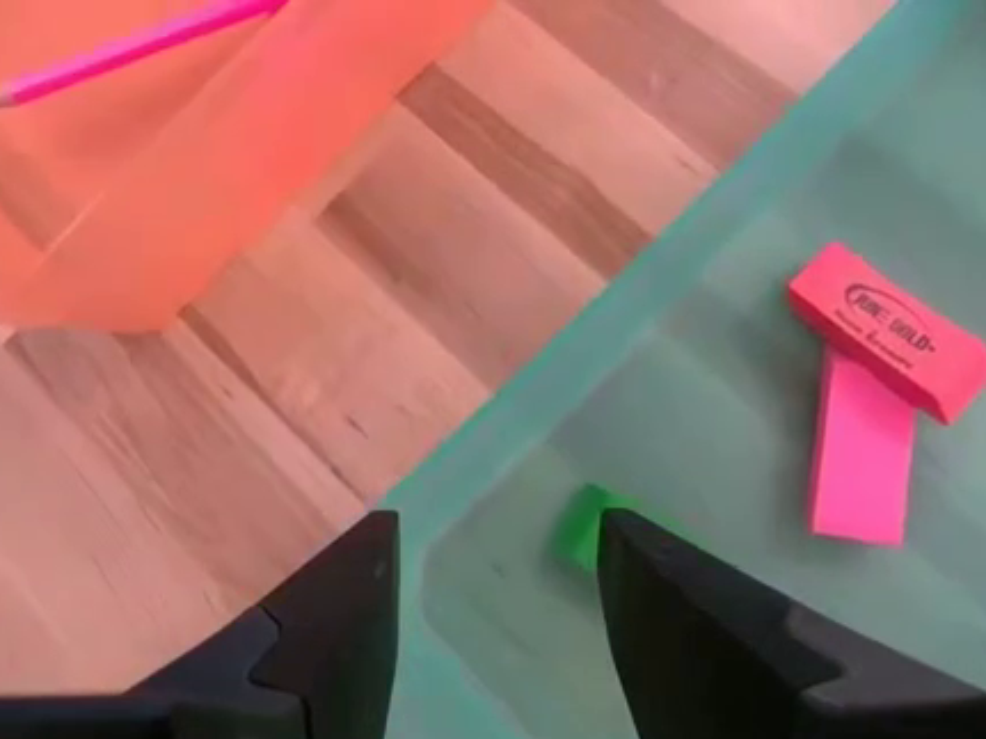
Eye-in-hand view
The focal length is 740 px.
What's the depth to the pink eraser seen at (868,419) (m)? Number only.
0.183
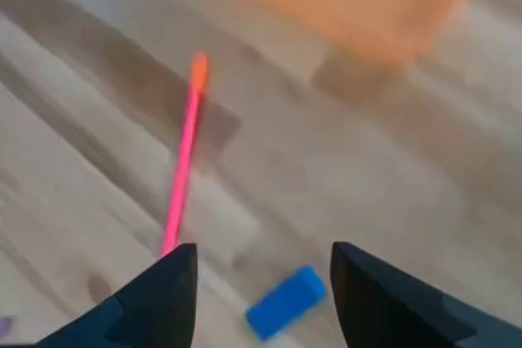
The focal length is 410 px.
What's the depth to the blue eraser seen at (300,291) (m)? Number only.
0.246
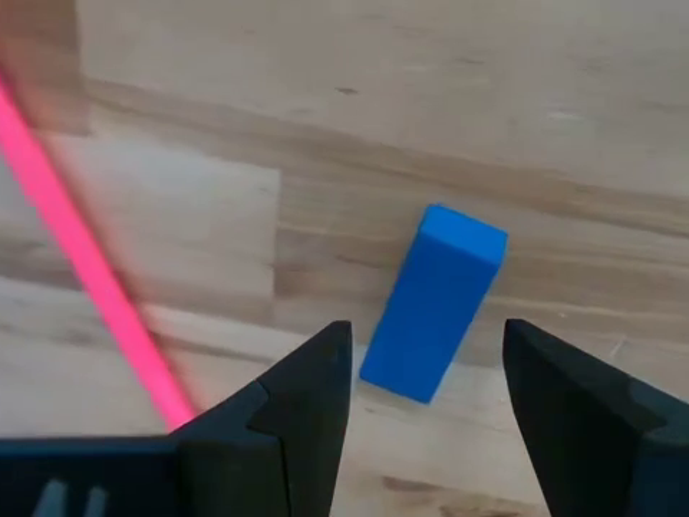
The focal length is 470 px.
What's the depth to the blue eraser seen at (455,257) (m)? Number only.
0.108
